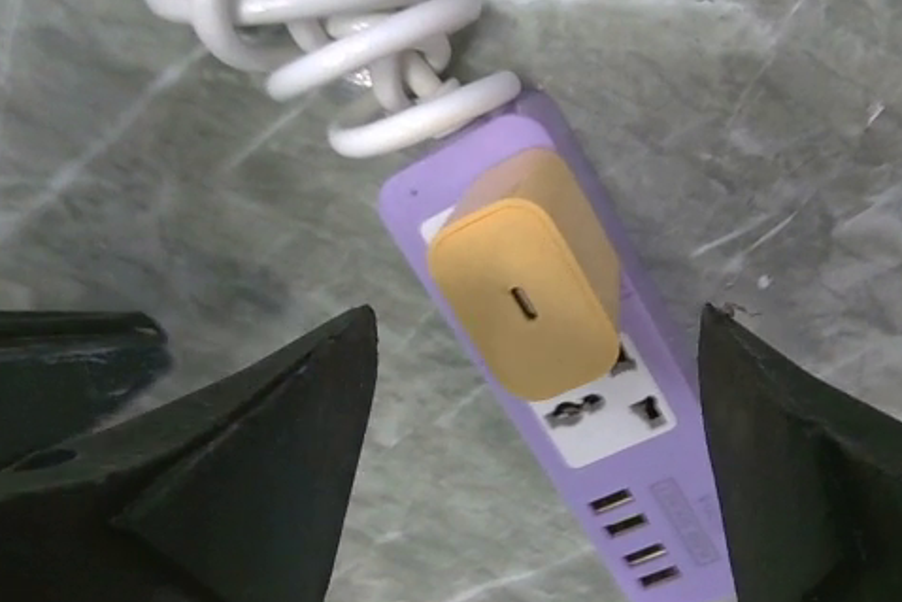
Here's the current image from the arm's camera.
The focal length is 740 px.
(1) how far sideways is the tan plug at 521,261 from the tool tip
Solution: Left 0.1 inches.
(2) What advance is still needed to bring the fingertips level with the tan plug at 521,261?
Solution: 0.3 inches.
